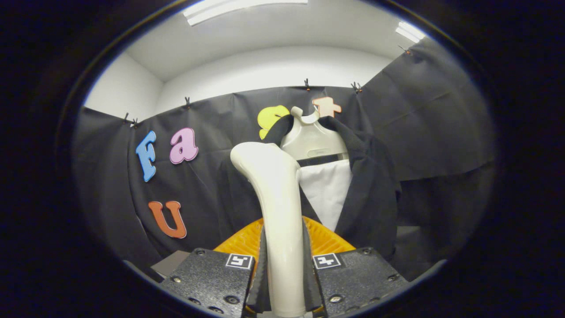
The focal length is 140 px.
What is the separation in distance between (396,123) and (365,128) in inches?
9.55

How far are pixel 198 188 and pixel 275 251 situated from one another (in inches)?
28.15

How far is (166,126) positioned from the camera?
645 mm

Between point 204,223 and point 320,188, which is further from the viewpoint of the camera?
point 204,223

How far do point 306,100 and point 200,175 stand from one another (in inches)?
30.27

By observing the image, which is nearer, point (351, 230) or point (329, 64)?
point (351, 230)

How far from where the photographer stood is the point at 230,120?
2.342ft

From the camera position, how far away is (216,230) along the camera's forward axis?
626 mm

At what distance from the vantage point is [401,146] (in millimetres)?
581

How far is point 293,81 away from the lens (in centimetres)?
80.1

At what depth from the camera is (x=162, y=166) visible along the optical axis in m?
0.62

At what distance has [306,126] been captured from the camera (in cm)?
26.1

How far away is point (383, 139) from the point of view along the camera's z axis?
696 mm

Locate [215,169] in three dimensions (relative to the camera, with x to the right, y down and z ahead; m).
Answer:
(-0.354, 0.029, 0.664)

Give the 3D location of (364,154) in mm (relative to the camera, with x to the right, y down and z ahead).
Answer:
(140, -21, 232)

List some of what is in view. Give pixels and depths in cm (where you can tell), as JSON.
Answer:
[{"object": "white hanger form", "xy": [311, 139]}, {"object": "white panel", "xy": [327, 190], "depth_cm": 22.5}, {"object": "dark jacket", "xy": [368, 194]}, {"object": "garment steamer", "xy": [276, 198]}]

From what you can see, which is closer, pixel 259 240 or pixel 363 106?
pixel 259 240

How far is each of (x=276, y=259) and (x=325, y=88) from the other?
3.325 feet
